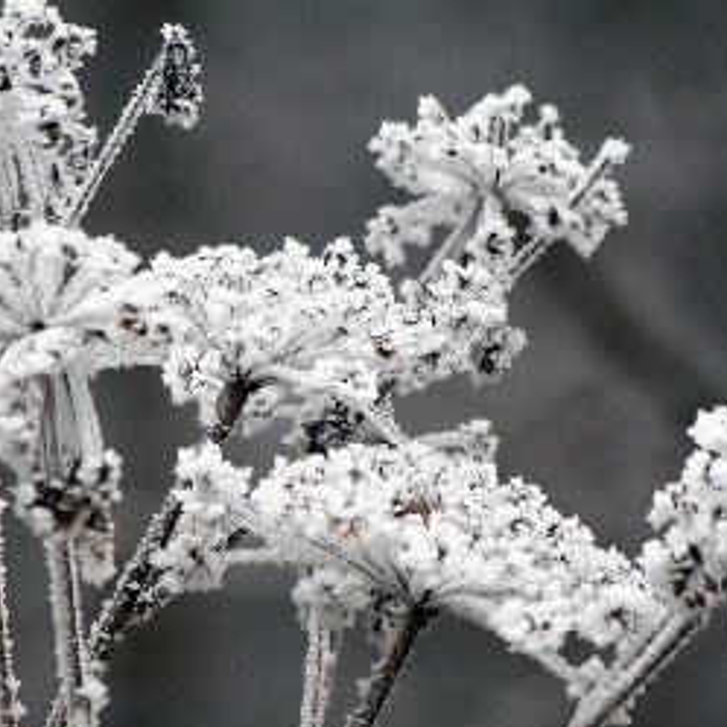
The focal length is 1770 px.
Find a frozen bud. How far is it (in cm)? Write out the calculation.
Position in the image: (176, 80)
Endpoints: (176, 24), (176, 124)
Size in the image = 124 - 24 = 100 px
True size: about 1.3 cm
Depth = focal length * true size / size in the image = 1770 * 1.3 / 100 = 23.0 cm
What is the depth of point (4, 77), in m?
0.22
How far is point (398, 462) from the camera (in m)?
0.22
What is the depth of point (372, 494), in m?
0.21
